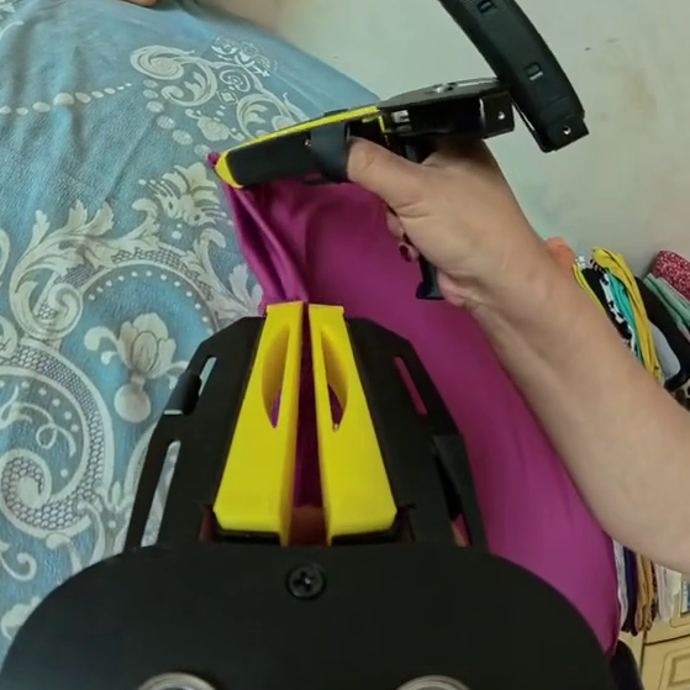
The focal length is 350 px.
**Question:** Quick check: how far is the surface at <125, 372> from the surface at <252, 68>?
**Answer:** ~52.4 centimetres

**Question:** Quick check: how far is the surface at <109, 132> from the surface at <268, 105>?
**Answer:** ~25.3 centimetres

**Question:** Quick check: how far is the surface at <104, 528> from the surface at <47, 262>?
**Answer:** ~16.8 centimetres

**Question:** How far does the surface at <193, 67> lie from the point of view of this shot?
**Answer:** ~35.0 centimetres

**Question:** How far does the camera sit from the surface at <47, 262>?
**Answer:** ~16.8 centimetres

